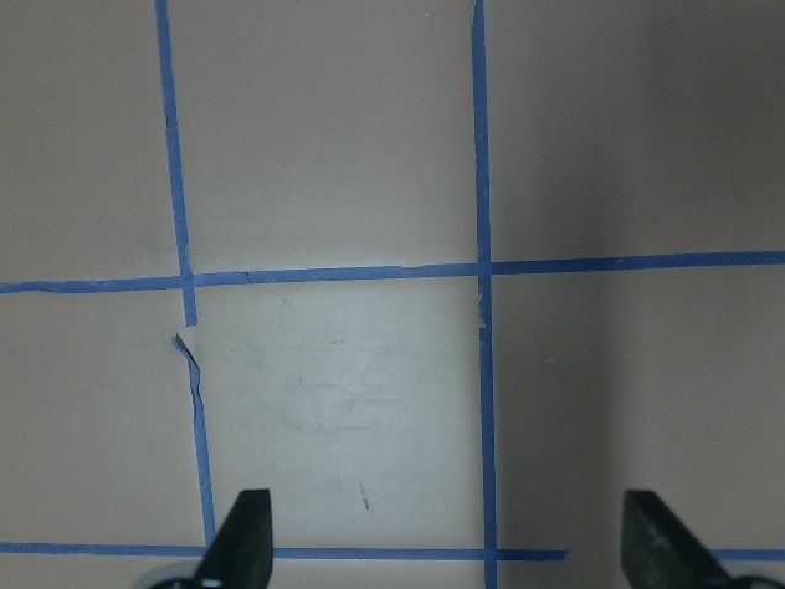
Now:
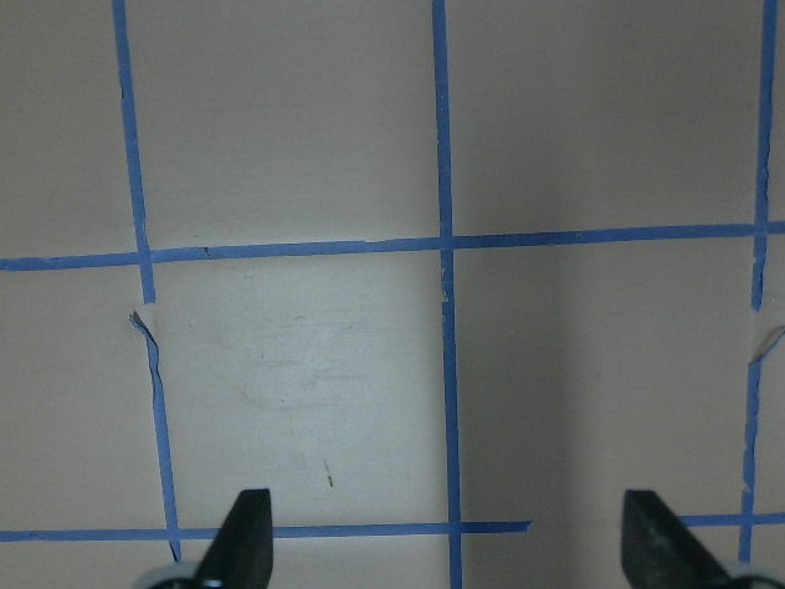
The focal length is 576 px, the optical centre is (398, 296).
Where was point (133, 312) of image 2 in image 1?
[176, 335]
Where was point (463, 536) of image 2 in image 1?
[500, 563]
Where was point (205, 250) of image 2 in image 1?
[245, 274]
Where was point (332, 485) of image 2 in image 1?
[367, 508]
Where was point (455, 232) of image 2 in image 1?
[493, 259]
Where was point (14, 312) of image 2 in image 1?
[62, 333]
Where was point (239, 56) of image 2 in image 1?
[279, 85]
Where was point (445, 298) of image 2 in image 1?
[482, 324]
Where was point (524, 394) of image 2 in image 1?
[563, 421]
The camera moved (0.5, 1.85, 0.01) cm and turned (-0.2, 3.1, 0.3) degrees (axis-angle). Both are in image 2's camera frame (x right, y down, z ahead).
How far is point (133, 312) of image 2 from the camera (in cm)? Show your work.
Match in image 1: (176, 335)
Lens distortion: small
Corrected for the turn = (176, 335) rotated by (0.2, -3.1, -0.3) degrees = (140, 335)
Parallax in y = 335 - 312 = 23 px
Pixels from centre = 335 - 296 = 39 px
Depth = (focal length · move down - pixels from centre · move ahead) / parallax = (576 · 1.85 - 39 · 0.01) / 23 = (1065.6 - 0.39) / 23 = 1065.21 / 23 = 46.3 cm
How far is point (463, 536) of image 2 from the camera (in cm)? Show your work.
Match in image 1: (500, 563)
Lens distortion: small
Corrected for the turn = (500, 563) rotated by (0.2, -3.1, -0.3) degrees = (469, 558)
Parallax in y = 558 - 536 = 22 px
Pixels from centre = 558 - 296 = 262 px
Depth = (focal length · move down - pixels from centre · move ahead) / parallax = (576 · 1.85 - 262 · 0.01) / 22 = (1065.6 - 2.62) / 22 = 1062.98 / 22 = 48.3 cm
